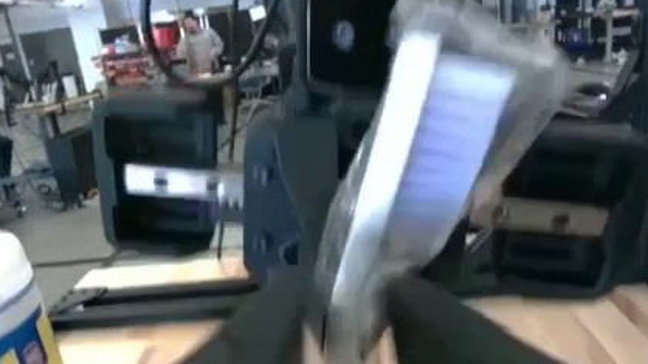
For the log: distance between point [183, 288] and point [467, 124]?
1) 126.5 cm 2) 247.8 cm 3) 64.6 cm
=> 3
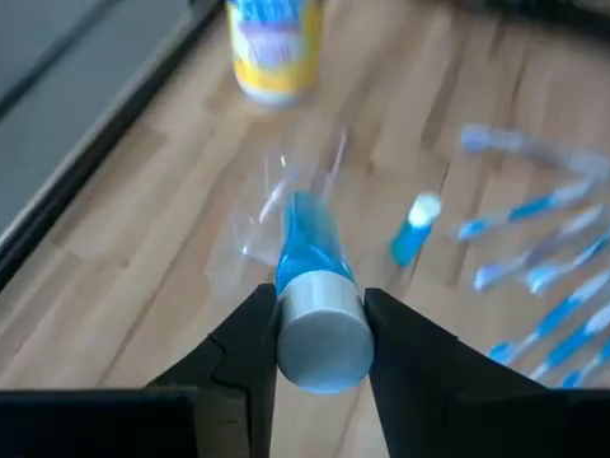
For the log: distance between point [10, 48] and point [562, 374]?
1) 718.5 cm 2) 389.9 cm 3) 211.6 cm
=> 3
